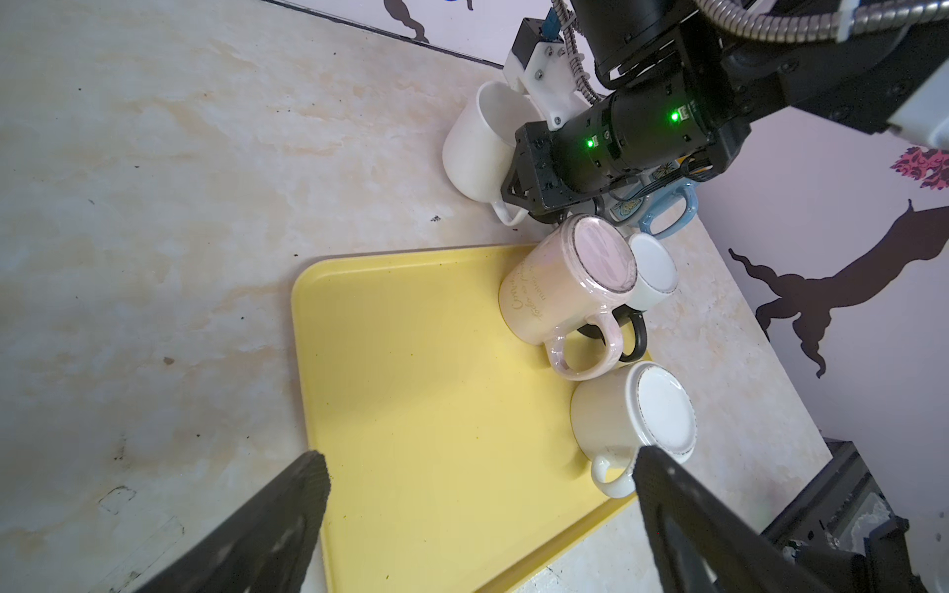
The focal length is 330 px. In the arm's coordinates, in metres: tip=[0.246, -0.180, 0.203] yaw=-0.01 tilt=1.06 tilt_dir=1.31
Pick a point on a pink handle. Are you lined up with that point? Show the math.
Pink handle: pixel (601, 319)
Going straight down, the gripper lands at: (372, 488)
Error right in the image ~ 0.155 m
Error up in the image ~ 0.113 m
Image right, in the arm's axes = (cos(yaw), sin(yaw)) = (cos(-0.01), sin(-0.01)) = (1.000, -0.010)
Image up, in the arm's axes = (-sin(yaw), cos(yaw)) = (0.010, 1.000)
Move = error right * image right + error up * image up = 0.155 * (1.000, -0.010) + 0.113 * (0.010, 1.000) = (0.156, 0.111) m
Goal = tip + move = (0.246, -0.180) + (0.156, 0.111) = (0.402, -0.069) m
Distance to move = sqrt(0.156**2 + 0.111**2) = 0.191 m
Lined up (within 0.02 m)? 0.191 >= 0.02, so no
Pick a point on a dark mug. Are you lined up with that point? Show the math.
Dark mug: pixel (637, 322)
Going straight down, the gripper lands at: (372, 488)
Error right in the image ~ 0.241 m
Error up in the image ~ 0.139 m
Image right, in the arm's axes = (cos(yaw), sin(yaw)) = (cos(-0.01), sin(-0.01)) = (1.000, -0.010)
Image up, in the arm's axes = (-sin(yaw), cos(yaw)) = (0.010, 1.000)
Move = error right * image right + error up * image up = 0.241 * (1.000, -0.010) + 0.139 * (0.010, 1.000) = (0.242, 0.137) m
Goal = tip + move = (0.246, -0.180) + (0.242, 0.137) = (0.488, -0.043) m
Distance to move = sqrt(0.242**2 + 0.137**2) = 0.278 m
Lined up (within 0.02 m)? 0.278 >= 0.02, so no
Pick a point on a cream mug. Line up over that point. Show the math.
Cream mug: pixel (561, 291)
Going straight down, the gripper lands at: (372, 488)
Error right in the image ~ 0.122 m
Error up in the image ~ 0.134 m
Image right, in the arm's axes = (cos(yaw), sin(yaw)) = (cos(-0.01), sin(-0.01)) = (1.000, -0.010)
Image up, in the arm's axes = (-sin(yaw), cos(yaw)) = (0.010, 1.000)
Move = error right * image right + error up * image up = 0.122 * (1.000, -0.010) + 0.134 * (0.010, 1.000) = (0.123, 0.133) m
Goal = tip + move = (0.246, -0.180) + (0.123, 0.133) = (0.369, -0.047) m
Distance to move = sqrt(0.123**2 + 0.133**2) = 0.181 m
Lined up before moving (within 0.02 m)? 0.181 >= 0.02, so no
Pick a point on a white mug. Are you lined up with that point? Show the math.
White mug: pixel (630, 408)
Going straight down, the gripper lands at: (372, 488)
Error right in the image ~ 0.192 m
Error up in the image ~ 0.052 m
Image right, in the arm's axes = (cos(yaw), sin(yaw)) = (cos(-0.01), sin(-0.01)) = (1.000, -0.010)
Image up, in the arm's axes = (-sin(yaw), cos(yaw)) = (0.010, 1.000)
Move = error right * image right + error up * image up = 0.192 * (1.000, -0.010) + 0.052 * (0.010, 1.000) = (0.193, 0.050) m
Goal = tip + move = (0.246, -0.180) + (0.193, 0.050) = (0.439, -0.130) m
Distance to move = sqrt(0.193**2 + 0.050**2) = 0.199 m
Lined up (within 0.02 m)? 0.199 >= 0.02, so no
